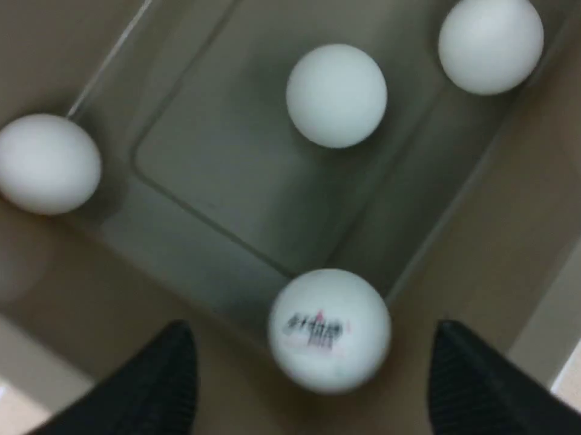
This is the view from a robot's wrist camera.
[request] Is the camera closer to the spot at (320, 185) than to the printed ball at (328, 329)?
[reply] no
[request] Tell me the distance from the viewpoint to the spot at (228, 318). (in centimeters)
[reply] 23.4 centimeters
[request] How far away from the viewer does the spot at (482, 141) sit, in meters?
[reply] 0.238 meters
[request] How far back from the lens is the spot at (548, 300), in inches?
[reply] 5.6 inches
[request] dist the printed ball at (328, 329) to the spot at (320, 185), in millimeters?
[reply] 79 millimeters
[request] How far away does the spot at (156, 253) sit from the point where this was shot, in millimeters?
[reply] 238 millimeters
